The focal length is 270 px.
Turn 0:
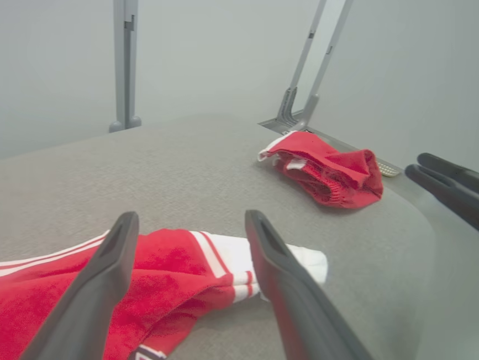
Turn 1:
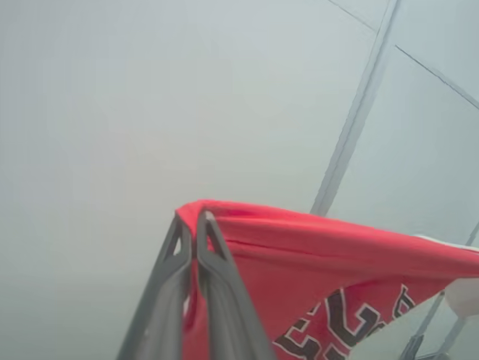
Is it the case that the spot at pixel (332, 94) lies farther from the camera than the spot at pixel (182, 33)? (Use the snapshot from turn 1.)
Yes

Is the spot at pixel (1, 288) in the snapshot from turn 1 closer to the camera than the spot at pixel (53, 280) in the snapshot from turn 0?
No

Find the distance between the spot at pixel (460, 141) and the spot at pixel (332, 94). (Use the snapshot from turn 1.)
About 50.1 cm

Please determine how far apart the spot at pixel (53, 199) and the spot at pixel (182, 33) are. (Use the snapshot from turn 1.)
About 36.7 cm

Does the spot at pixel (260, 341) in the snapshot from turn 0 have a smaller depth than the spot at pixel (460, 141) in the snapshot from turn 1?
Yes

